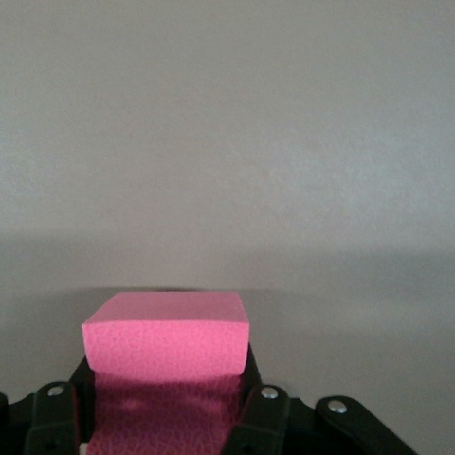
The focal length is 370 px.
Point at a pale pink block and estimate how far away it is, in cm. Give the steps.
Location: (147, 336)
Edges: (83, 337), (247, 337)
Size in the image = 247 - 83 = 164 px
True size ~ 5.6 cm
Depth = focal length * true size / size in the image = 370 * 5.6 / 164 = 12.6 cm
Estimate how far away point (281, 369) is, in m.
0.228
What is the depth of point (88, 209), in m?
0.217
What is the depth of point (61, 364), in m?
0.220
